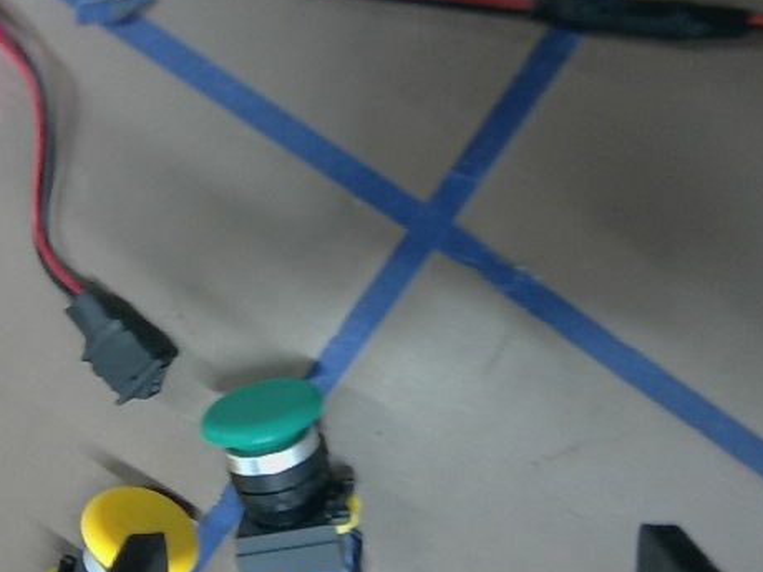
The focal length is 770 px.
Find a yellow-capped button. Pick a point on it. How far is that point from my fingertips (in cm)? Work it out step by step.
Where the fingertips would meet: pixel (395, 547), depth: about 16.0 cm
Yellow-capped button: pixel (120, 513), depth: about 24.7 cm
Ahead = object depth - fingertip depth = 24.7 - 16.0 = 8.7 cm
Right of the fingertips: about -8.2 cm
Down from the fingertips: about 2.0 cm
Straight-line distance = sqrt(ahead^2 + right^2 + down^2) = sqrt(8.7^2 + (-8.2)^2 + 2.0^2) = 12.1 cm
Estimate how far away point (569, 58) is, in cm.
22.8
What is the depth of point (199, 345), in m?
0.26
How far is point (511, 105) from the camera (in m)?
0.23
